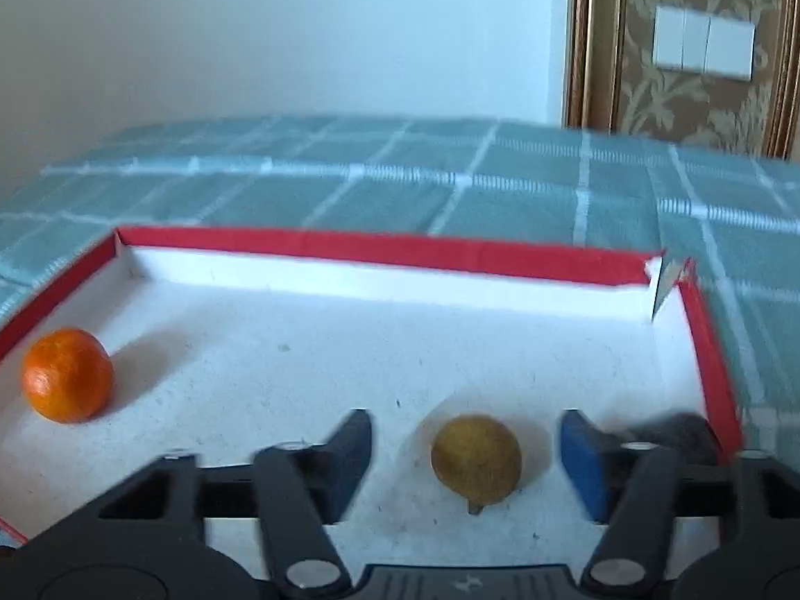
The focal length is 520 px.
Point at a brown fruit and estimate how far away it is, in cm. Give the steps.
Location: (475, 458)
Opposite edges: (444, 422), (512, 493)
Span in the image = √((512 - 444)² + (493 - 422)²) = 98 px
Real span ≈ 3.2 cm
Distance from the camera = focal length · real span / span in the image = 520 · 3.2 / 98 = 17.0 cm
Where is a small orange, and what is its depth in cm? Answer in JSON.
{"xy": [67, 374], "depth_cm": 16.8}
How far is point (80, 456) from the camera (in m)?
0.166
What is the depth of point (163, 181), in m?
0.422
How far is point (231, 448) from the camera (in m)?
0.179
